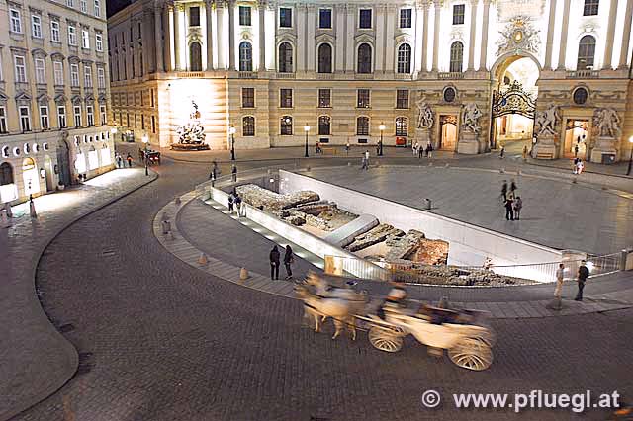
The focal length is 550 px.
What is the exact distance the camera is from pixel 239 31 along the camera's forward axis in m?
59.8

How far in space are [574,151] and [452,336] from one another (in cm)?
4642

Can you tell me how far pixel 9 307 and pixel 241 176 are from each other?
25.7 m

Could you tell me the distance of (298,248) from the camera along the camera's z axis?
2522cm

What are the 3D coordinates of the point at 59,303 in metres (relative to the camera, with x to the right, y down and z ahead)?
(-8.38, 3.05, 17.83)

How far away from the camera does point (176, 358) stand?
14023 millimetres

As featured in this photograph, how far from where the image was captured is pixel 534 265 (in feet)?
68.9

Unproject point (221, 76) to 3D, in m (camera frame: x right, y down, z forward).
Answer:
(-10.43, -14.64, 59.66)

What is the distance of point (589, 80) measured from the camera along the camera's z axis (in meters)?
48.7

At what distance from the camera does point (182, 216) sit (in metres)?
30.3

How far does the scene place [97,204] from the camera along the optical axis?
33.5 metres

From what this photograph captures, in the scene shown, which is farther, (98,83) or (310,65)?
(310,65)

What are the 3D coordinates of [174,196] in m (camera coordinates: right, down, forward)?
(-9.37, -0.95, 36.03)

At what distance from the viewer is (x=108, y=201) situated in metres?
34.3

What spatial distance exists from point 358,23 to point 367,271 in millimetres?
45971

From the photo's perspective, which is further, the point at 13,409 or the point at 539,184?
the point at 539,184

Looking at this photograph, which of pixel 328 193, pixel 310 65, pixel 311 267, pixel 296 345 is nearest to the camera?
pixel 296 345

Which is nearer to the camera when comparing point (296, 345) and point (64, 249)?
point (296, 345)

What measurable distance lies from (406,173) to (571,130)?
20807 mm

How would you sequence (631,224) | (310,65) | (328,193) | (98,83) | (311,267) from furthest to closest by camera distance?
(310,65), (98,83), (328,193), (631,224), (311,267)

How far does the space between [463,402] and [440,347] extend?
172 cm

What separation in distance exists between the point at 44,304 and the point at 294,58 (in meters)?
48.8

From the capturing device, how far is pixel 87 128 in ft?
140
